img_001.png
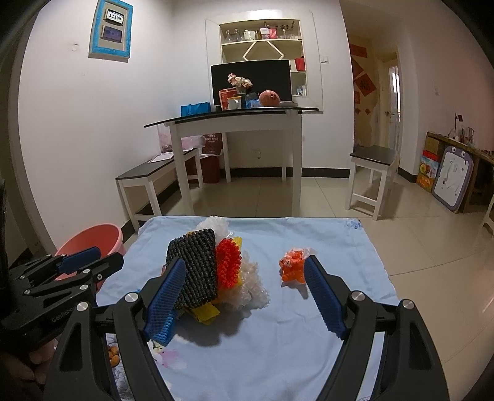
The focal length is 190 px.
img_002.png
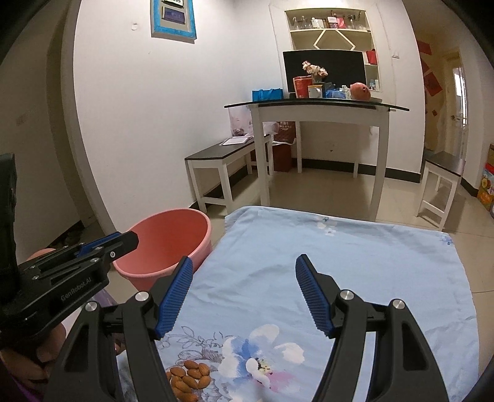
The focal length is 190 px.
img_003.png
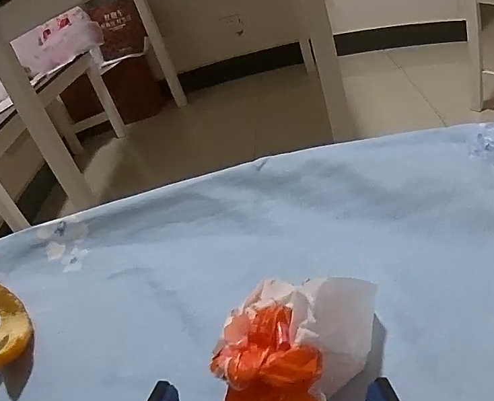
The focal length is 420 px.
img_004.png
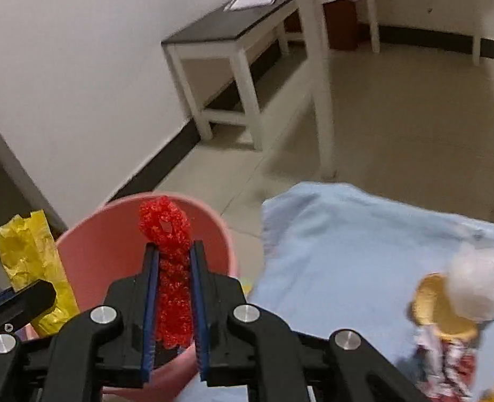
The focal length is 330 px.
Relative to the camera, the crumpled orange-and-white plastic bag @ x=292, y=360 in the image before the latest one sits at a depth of 0.120 meters.
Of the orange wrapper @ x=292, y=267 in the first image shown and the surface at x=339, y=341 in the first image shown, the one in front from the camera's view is the surface at x=339, y=341 in the first image shown.
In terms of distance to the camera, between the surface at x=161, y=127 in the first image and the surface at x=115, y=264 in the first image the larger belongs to the surface at x=161, y=127 in the first image.
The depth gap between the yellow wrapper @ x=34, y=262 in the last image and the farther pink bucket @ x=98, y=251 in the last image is 0.208 meters.
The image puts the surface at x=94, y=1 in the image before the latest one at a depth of 1.619 meters.
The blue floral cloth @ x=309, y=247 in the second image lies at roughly 0.325 meters from the camera.
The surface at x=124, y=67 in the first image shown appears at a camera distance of 0.913 meters.
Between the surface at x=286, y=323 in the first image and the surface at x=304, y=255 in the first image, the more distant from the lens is the surface at x=304, y=255 in the first image.
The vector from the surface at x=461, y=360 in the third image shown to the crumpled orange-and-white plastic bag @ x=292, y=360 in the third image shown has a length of 0.070 meters.
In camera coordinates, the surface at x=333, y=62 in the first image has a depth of 1.391 meters.
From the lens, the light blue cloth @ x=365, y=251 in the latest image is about 0.288 meters away.
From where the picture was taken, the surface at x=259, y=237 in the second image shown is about 0.368 meters away.
